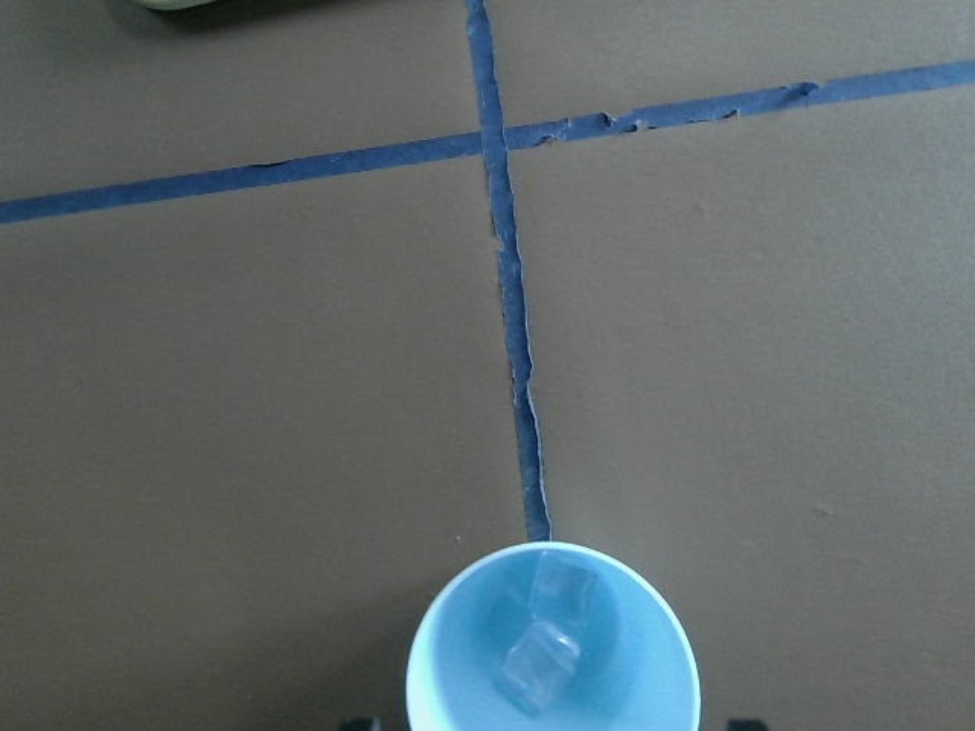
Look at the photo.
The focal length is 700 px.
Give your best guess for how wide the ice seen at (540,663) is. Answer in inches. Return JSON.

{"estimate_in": 0.9}

